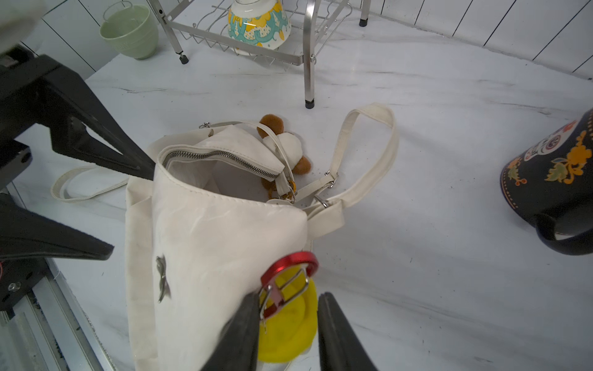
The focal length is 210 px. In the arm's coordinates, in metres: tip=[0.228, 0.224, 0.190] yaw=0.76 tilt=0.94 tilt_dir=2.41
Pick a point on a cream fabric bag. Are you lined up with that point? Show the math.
Cream fabric bag: pixel (219, 237)
Where the gripper would land, going straight down: (305, 301)
Offset right in the picture: about -0.035 m
Offset up in the picture: about 0.027 m
Picture right, in the arm's axes = (cos(yaw), sin(yaw)) = (cos(0.76), sin(0.76)) = (0.725, 0.689)
Picture up, in the arm's axes = (-sin(yaw), cos(yaw)) = (-0.689, 0.725)
Move = offset right * picture right + offset up * picture up = -0.035 * (0.725, 0.689) + 0.027 * (-0.689, 0.725) = (-0.044, -0.005) m
Target = tip + move = (0.228, 0.224) + (-0.044, -0.005) = (0.184, 0.219) m
Length of the move = sqrt((-0.044)^2 + (-0.005)^2) = 0.044 m
Lined up (within 0.02 m)? 0.044 >= 0.02, so no
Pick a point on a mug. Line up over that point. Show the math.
Mug: pixel (528, 176)
Where the gripper would land, going straight down: (305, 301)
Offset right in the picture: about 0.257 m
Offset up in the picture: about 0.118 m
Picture right, in the arm's axes = (cos(yaw), sin(yaw)) = (cos(0.76), sin(0.76)) = (0.725, 0.689)
Picture up, in the arm's axes = (-sin(yaw), cos(yaw)) = (-0.689, 0.725)
Move = offset right * picture right + offset up * picture up = 0.257 * (0.725, 0.689) + 0.118 * (-0.689, 0.725) = (0.105, 0.263) m
Target = tip + move = (0.228, 0.224) + (0.105, 0.263) = (0.333, 0.487) m
Length of the move = sqrt(0.105^2 + 0.263^2) = 0.283 m
Lined up to begin with (within 0.02 m)? 0.283 >= 0.02, so no
